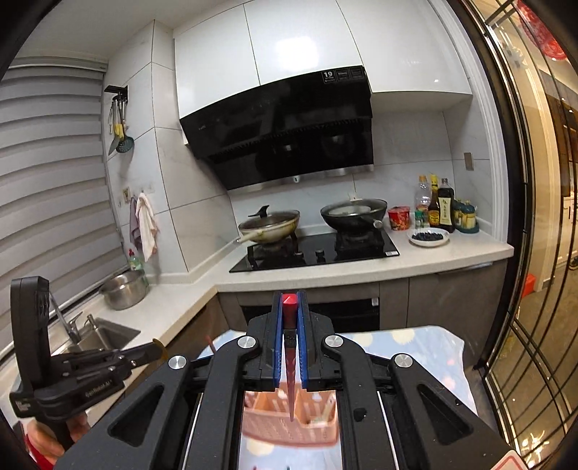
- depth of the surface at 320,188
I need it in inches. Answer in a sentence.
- The distance from the camera to the surface at 320,188 is 51.1 in.
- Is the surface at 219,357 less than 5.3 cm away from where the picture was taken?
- No.
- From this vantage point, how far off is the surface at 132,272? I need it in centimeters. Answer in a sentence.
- The surface at 132,272 appears at a camera distance of 96.7 cm.
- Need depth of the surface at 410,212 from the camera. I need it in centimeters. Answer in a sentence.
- The distance from the camera to the surface at 410,212 is 119.5 cm.
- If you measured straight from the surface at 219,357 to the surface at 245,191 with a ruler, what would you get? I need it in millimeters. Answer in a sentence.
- The vector from the surface at 219,357 to the surface at 245,191 has a length of 1391 mm.
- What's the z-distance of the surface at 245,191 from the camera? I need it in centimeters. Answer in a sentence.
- The camera is separated from the surface at 245,191 by 138.3 cm.
